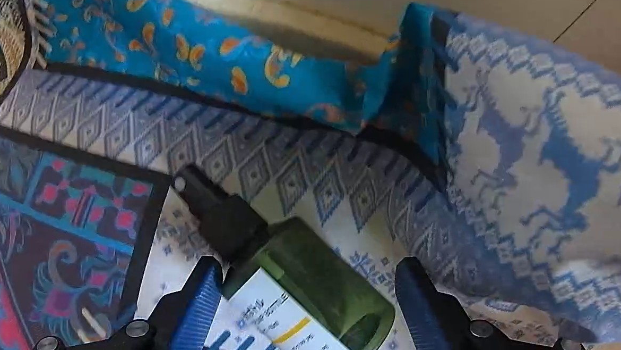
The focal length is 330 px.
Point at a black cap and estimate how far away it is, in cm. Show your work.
Pixel: (231, 225)
Edges: (198, 226), (232, 194)
Apparent size = √((232 - 198)² + (226 - 194)²) = 47 px
True size ≈ 1.7 cm
Distance from the camera = focal length × true size / apparent size = 330 × 1.7 / 47 = 11.9 cm
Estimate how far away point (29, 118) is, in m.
0.12
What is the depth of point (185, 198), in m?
0.12
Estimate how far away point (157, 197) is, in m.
0.13
